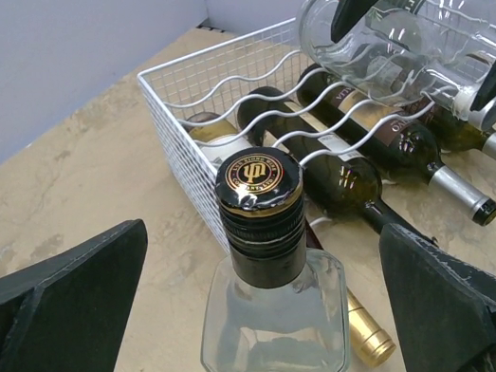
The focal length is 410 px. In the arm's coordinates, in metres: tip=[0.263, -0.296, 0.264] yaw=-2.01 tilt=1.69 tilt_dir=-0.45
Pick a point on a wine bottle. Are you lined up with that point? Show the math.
Wine bottle: at (342, 177)
Where the gripper would land if it went straight down: (261, 232)
Offset right in the image ≈ 0.054 m
Offset up in the image ≈ 0.212 m
Image right, in the arm's axes = (cos(yaw), sin(yaw)) = (cos(-2.01), sin(-2.01)) = (-0.425, -0.905)
Image up, in the arm's axes = (-sin(yaw), cos(yaw)) = (0.905, -0.425)
Move = offset right * image right + offset up * image up = 0.054 * (-0.425, -0.905) + 0.212 * (0.905, -0.425) = (0.169, -0.139) m
Goal = tip + move = (0.263, -0.296) + (0.169, -0.139) = (0.432, -0.435) m
Distance to move = sqrt(0.169^2 + (-0.139)^2) = 0.219 m
Lined up (within 0.02 m)? 0.219 >= 0.02, so no
